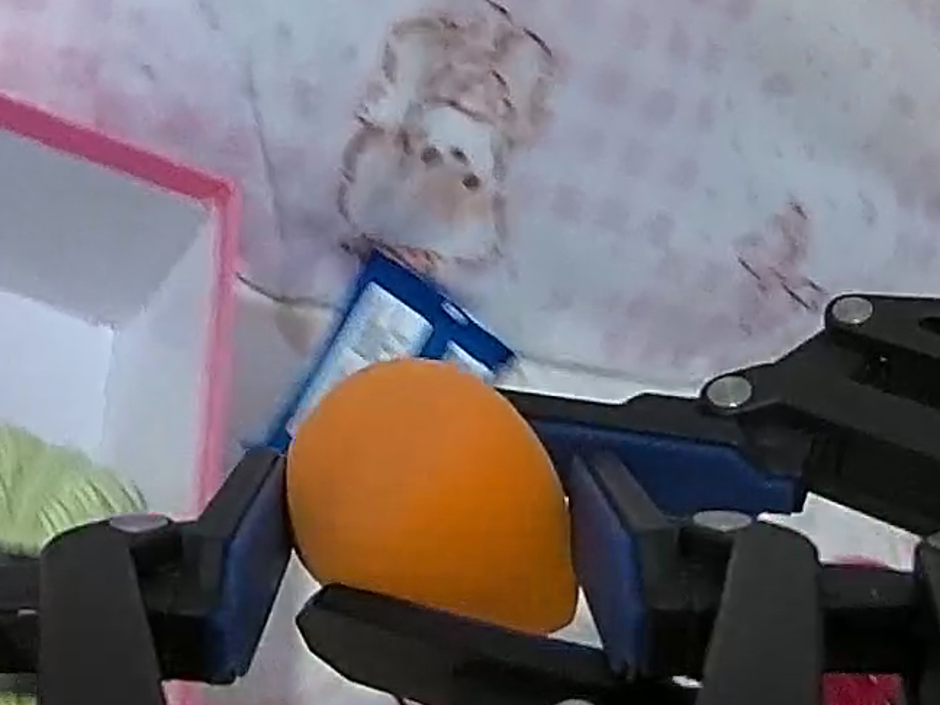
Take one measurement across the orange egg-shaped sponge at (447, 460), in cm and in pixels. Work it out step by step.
Real size ≈ 3.4 cm
Endpoints: (413, 601), (469, 373)
Apparent size = √((469 − 413)² + (601 − 373)²) = 235 px
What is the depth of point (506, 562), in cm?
14.4
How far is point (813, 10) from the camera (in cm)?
49.8
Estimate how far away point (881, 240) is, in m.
0.57
